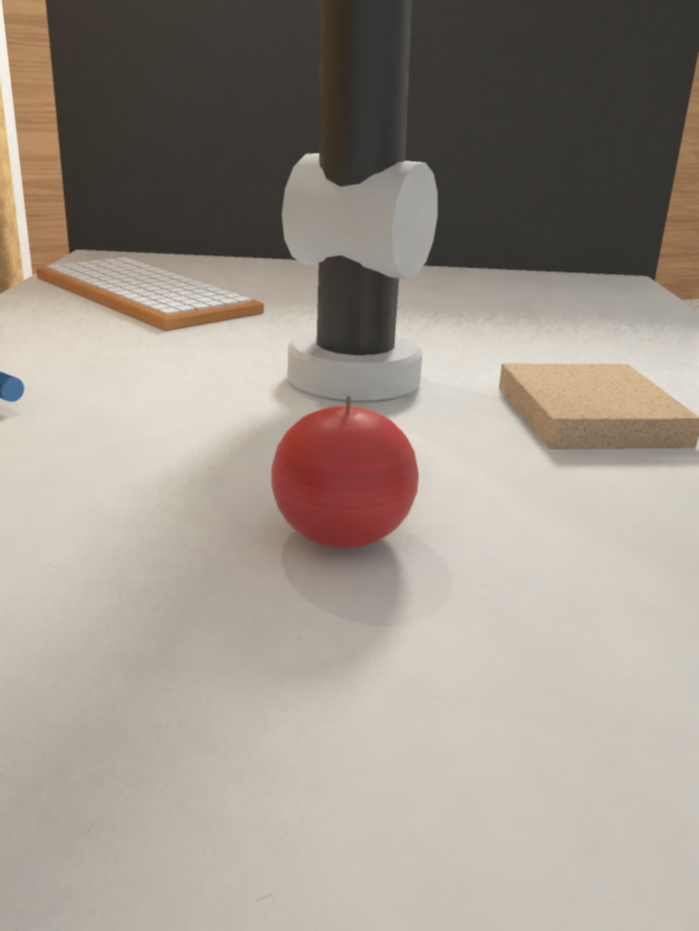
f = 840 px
- the keyboard at [149, 293] distance from lens: 0.959 meters
- front-most of the spot at pixel [660, 35], the box at [597, 406]: the box at [597, 406]
- farther one between the spot at pixel [362, 262] and the spot at pixel [84, 255]: the spot at pixel [84, 255]
- depth at the spot at pixel [402, 286]: 1.123 meters
- depth to the spot at pixel [391, 731]: 0.351 meters
- est. distance the box at [597, 406] to the spot at pixel [362, 262]: 0.218 meters
- the spot at pixel [402, 286]–the keyboard at [149, 293] distance: 0.343 meters
